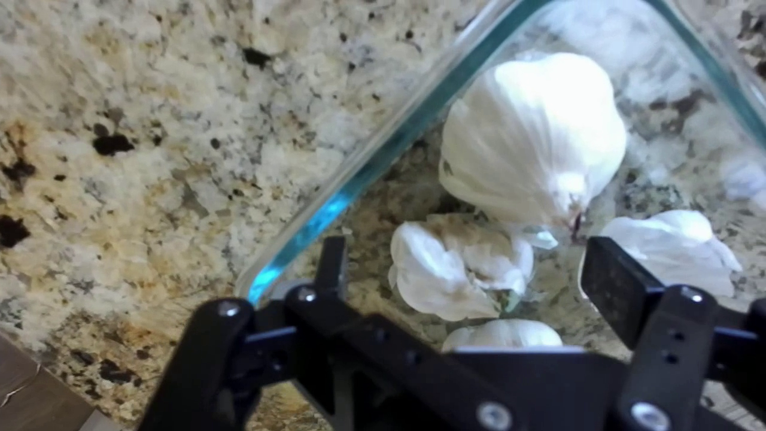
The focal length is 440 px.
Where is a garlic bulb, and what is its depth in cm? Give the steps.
Pixel: (461, 268)
Edge pixels: (391, 244), (521, 296)
Span in the image = √((521 − 391)² + (296 − 244)²) = 140 px
True span ≈ 5.3 cm
Depth = focal length × true span / span in the image = 440 × 5.3 / 140 = 16.7 cm
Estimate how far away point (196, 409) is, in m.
0.077
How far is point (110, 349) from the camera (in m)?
0.244
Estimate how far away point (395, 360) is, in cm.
8.4
